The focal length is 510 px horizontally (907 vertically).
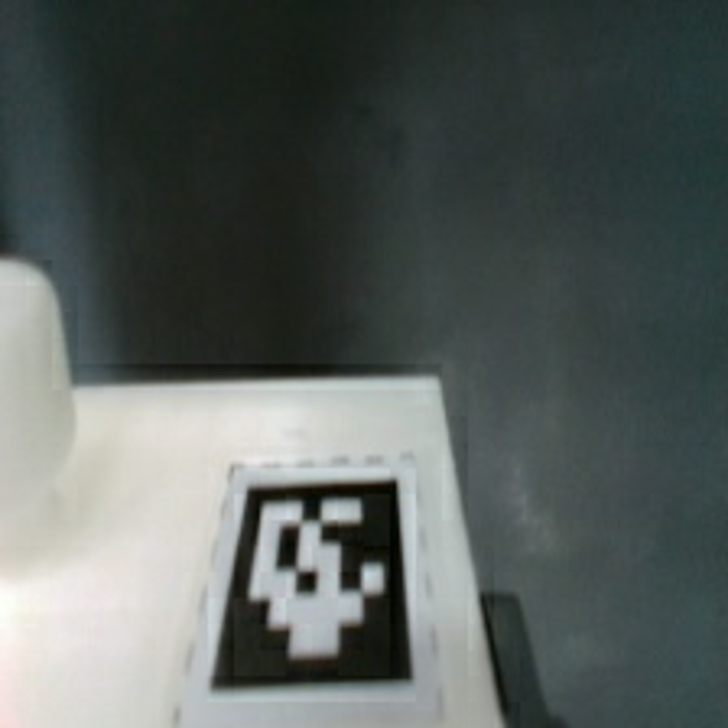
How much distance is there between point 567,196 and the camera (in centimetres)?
13.4

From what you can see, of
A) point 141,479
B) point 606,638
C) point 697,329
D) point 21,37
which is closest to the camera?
point 141,479

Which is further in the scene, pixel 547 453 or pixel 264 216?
pixel 547 453

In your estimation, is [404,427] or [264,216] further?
[264,216]

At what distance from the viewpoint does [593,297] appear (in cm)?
14.1

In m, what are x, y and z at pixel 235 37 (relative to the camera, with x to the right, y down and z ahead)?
(-0.031, -0.042, 0.120)

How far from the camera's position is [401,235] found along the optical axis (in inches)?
5.26

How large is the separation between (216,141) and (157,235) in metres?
0.021

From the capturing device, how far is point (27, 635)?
7.5 cm

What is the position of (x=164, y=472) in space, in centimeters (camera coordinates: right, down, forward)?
(-3.9, 1.2, 9.7)

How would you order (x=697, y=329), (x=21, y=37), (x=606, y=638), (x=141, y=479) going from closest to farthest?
(x=141, y=479) → (x=21, y=37) → (x=697, y=329) → (x=606, y=638)

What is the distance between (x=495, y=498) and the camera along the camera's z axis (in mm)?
154

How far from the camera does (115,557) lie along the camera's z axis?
85 mm

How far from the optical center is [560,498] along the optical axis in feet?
0.511

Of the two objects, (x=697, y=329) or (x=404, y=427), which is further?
(x=697, y=329)

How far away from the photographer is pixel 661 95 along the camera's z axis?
5.10 inches

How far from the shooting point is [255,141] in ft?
0.413

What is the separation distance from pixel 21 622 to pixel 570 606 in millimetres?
148

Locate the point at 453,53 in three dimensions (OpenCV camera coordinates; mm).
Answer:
(20, -41, 124)

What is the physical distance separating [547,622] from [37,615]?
0.142m

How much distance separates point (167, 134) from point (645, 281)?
0.127 metres

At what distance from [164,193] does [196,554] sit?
0.063 m

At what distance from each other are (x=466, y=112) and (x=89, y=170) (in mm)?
92
